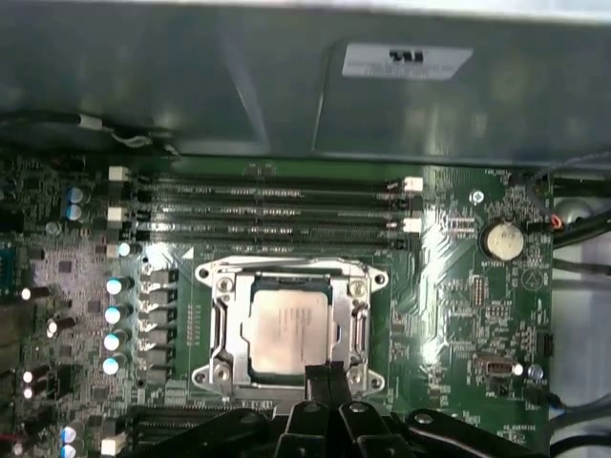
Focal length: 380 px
**Which is the more faraway one, the coin battery at pixel (503, 240) or the spot at pixel (358, 439)?
a) the coin battery at pixel (503, 240) b) the spot at pixel (358, 439)**
a)

**Who's farther from the camera here, the spot at pixel (579, 145) or the spot at pixel (160, 249)?
a) the spot at pixel (160, 249) b) the spot at pixel (579, 145)**
a)

**How far is it from the cpu cover at pixel (221, 321) over to the coin battery at pixel (503, 240)?
a) 155 millimeters b) 80 millimeters c) 300 millimeters**
a)

**which one closer to camera, the spot at pixel (404, 45) or the spot at pixel (80, 277)?
a) the spot at pixel (404, 45) b) the spot at pixel (80, 277)**
a)

**The cpu cover at pixel (221, 321) or the spot at pixel (317, 429): which one is farther away from the camera?
a) the spot at pixel (317, 429) b) the cpu cover at pixel (221, 321)**
b)

**Find out if the spot at pixel (406, 343) is farther than 400 millimeters from the camera
a) No b) Yes**
a)

**Give an estimate of the distance between the spot at pixel (358, 439) and the spot at pixel (404, 45).
a) 47 millimeters b) 95 millimeters c) 193 millimeters d) 391 millimeters**
b)

